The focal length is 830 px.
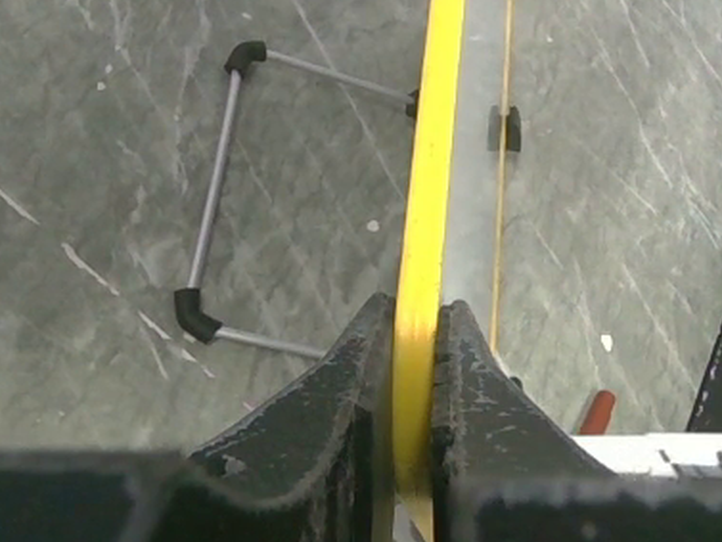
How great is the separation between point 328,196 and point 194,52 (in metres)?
0.097

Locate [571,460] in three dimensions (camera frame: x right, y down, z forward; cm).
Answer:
(2.0, 1.8, 7.7)

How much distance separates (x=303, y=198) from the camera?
1.369 feet

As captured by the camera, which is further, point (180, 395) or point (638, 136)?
point (638, 136)

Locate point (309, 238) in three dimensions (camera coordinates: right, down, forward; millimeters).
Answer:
(-24, -16, 411)

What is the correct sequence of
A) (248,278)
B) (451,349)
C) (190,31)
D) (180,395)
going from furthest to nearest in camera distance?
(190,31)
(248,278)
(180,395)
(451,349)

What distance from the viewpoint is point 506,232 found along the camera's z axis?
0.474 m

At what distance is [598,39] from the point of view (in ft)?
1.916

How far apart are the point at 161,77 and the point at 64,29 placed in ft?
0.154

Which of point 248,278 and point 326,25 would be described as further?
point 326,25

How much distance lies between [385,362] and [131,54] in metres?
0.331

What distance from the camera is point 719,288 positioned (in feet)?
1.797

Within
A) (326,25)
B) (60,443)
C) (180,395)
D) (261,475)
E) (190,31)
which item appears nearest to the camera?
(261,475)

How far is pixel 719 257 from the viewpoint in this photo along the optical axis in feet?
1.835

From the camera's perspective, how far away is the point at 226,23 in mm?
434

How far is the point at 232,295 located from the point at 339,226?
0.070 metres

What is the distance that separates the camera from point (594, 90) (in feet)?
1.841

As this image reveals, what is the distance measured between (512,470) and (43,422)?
289 millimetres

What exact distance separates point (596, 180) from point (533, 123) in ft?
0.188

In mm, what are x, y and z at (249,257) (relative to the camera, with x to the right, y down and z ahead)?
(-50, -7, 393)

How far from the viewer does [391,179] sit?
448 millimetres

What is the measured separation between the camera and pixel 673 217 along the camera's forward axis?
553mm

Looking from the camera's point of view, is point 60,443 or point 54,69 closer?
point 60,443
